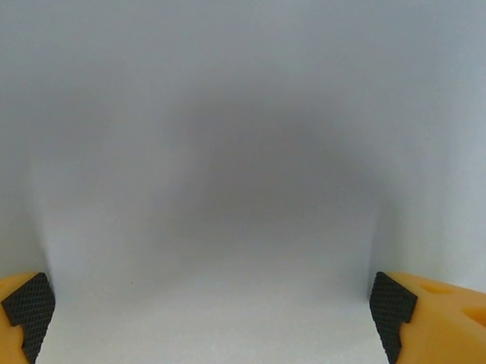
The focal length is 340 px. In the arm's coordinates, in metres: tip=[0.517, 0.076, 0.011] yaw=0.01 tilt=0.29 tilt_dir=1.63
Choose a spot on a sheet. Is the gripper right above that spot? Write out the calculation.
Sheet: at (210, 123)
Where the gripper would land: (212, 287)
Gap right in the image ≈ -0.001 m
Gap up in the image ≈ 0.046 m
Image right, in the arm's axes = (cos(yaw), sin(yaw)) = (cos(0.01), sin(0.01)) = (1.000, 0.010)
Image up, in the arm's axes = (-sin(yaw), cos(yaw)) = (-0.010, 1.000)
Move = gap right × image right + gap up × image up = -0.001 × (1.000, 0.010) + 0.046 × (-0.010, 1.000) = (-0.001, 0.046) m
Goal = tip + move = (0.517, 0.076) + (-0.001, 0.046) = (0.516, 0.122) m
Length of the move = √((-0.001)² + 0.046²) = 0.046 m
Lined up (within 0.02 m)? 0.046 ≥ 0.02, so no
